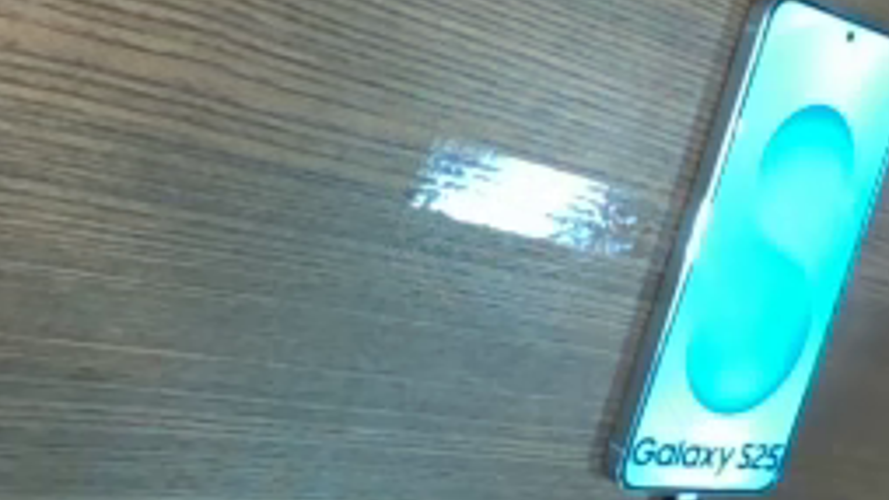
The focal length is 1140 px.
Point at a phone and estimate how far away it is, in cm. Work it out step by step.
Location: (824, 71)
Opposite edges: (686, 492), (845, 14)
Size in the image = √((845 - 686)² + (492 - 14)²) = 504 px
True size ≈ 14.4 cm
Distance = focal length × true size / size in the image = 1140 × 14.4 / 504 = 32.6 cm
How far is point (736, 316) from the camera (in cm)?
32.2
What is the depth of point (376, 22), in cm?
24.9
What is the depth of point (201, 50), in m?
0.230
